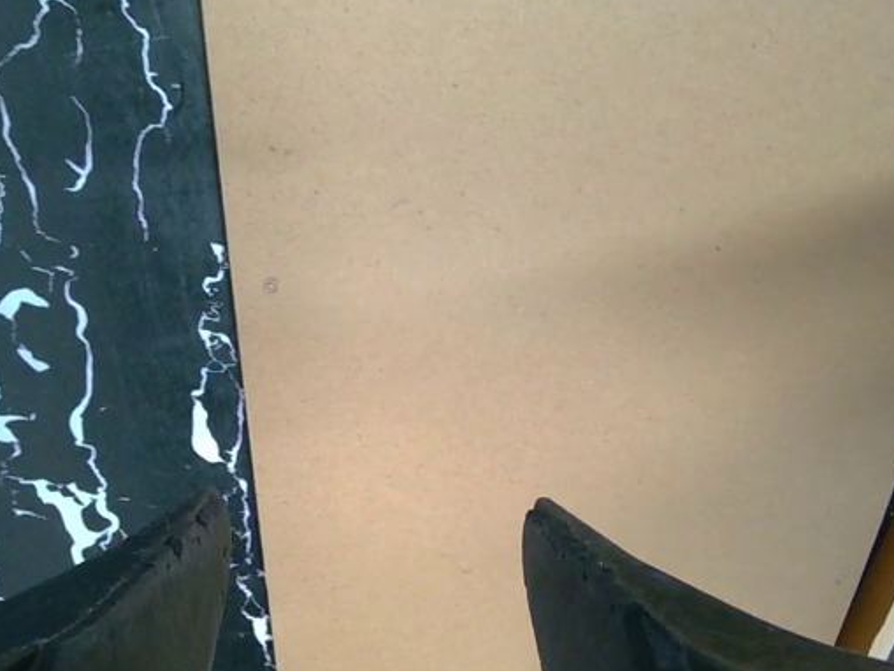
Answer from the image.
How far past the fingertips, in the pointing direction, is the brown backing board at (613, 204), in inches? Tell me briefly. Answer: 5.8 in ahead.
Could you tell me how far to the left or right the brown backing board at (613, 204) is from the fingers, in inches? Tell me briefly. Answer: From here, 3.3 in right.
